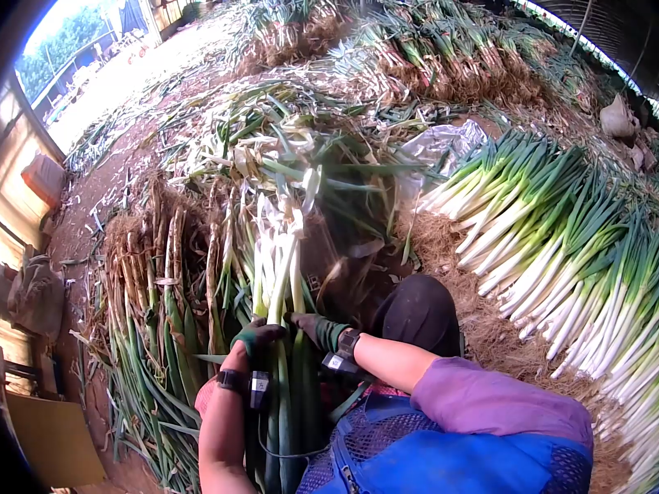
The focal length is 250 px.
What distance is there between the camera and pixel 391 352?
1.336 feet

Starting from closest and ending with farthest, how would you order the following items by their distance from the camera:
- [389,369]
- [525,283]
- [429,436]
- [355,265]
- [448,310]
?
[429,436] → [389,369] → [448,310] → [525,283] → [355,265]

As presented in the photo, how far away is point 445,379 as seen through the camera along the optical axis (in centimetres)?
26.6

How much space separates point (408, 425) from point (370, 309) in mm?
542

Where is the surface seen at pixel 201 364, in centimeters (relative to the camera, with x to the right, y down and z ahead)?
(-35.9, 31.7, 58.0)

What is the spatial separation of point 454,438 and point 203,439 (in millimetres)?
343

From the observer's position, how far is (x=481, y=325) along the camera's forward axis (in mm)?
722

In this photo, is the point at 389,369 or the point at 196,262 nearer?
the point at 389,369

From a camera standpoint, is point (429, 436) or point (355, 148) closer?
point (429, 436)

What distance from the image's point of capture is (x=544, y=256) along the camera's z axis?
2.186 ft

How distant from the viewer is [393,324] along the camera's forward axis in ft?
1.638

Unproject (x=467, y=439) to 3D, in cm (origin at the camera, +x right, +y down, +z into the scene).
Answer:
(12.6, 18.3, 16.0)

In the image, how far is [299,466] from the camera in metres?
0.289

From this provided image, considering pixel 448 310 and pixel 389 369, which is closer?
pixel 389 369

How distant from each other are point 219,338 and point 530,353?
89.3 centimetres

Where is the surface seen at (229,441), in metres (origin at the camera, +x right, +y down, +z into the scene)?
(-0.157, 0.283, 0.271)

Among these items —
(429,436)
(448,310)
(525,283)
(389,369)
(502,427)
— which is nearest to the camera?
(502,427)

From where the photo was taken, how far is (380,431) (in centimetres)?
25.0

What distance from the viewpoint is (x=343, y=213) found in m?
0.998

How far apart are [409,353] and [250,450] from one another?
13.00 inches

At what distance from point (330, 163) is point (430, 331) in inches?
30.89

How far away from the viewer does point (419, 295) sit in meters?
0.473

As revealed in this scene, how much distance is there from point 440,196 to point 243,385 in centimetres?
94.6
